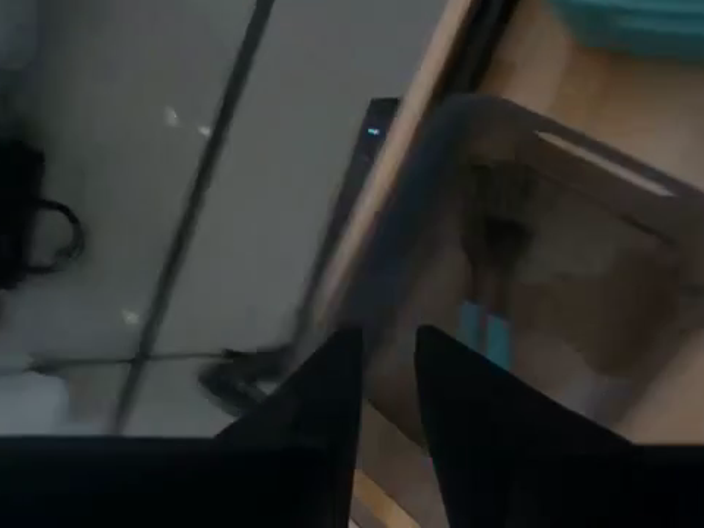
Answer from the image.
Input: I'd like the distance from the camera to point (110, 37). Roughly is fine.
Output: Approximately 67 inches.
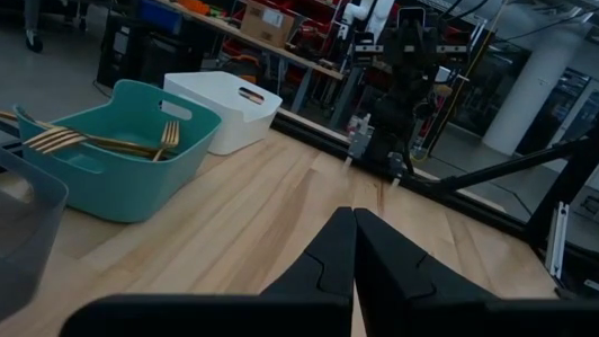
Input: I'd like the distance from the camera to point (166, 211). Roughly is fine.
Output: Approximately 16 inches.
